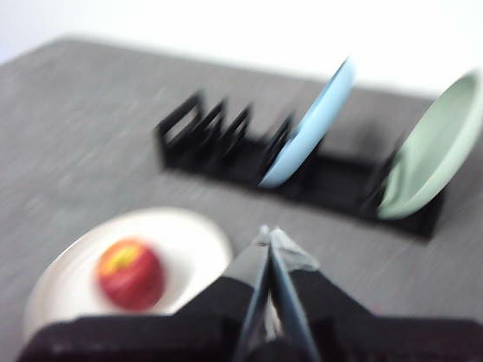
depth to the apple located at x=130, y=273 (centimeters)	37.9
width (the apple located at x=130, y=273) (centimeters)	7.4
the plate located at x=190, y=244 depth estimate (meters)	0.481
